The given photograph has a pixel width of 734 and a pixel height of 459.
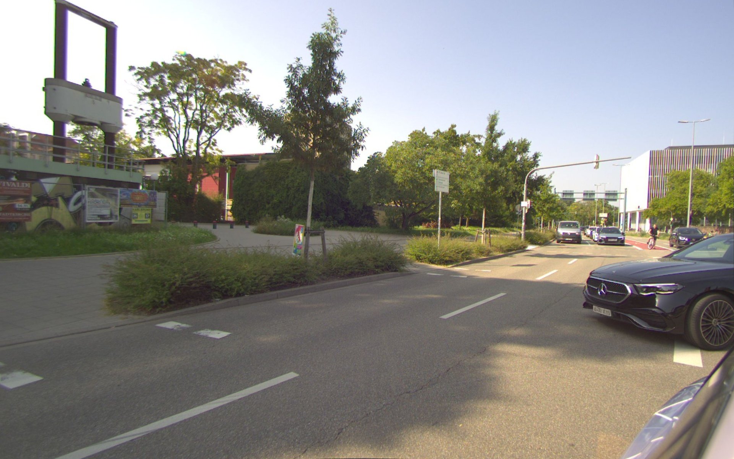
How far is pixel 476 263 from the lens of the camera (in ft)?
47.1

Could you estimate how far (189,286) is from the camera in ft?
20.3

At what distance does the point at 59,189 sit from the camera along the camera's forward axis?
13187 mm

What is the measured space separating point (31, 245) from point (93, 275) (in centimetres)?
392

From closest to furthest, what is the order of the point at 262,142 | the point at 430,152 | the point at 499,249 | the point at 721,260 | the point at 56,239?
1. the point at 721,260
2. the point at 262,142
3. the point at 56,239
4. the point at 499,249
5. the point at 430,152

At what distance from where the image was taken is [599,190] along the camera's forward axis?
65.4 m

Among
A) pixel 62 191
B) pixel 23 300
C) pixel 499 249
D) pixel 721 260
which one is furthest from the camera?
pixel 499 249

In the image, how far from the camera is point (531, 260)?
15850mm

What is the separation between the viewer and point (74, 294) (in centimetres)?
657

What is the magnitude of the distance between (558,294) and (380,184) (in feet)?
65.5

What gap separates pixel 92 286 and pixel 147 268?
230 centimetres

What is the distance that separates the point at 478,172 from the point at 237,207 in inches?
938

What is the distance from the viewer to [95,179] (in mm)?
14188

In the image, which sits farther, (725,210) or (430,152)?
(725,210)

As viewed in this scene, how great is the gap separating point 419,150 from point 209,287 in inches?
934

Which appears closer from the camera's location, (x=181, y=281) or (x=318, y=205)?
(x=181, y=281)

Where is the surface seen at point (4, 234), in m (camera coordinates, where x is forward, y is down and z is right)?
(11.23, 0.13, -10.84)

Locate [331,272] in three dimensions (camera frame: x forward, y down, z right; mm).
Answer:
(9372, 1015, -877)

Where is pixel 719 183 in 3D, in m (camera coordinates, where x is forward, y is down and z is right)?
(72.53, -8.27, 66.54)

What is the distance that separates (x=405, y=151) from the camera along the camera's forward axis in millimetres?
28683

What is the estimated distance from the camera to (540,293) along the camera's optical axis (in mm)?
8237

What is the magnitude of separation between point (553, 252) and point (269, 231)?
52.8ft
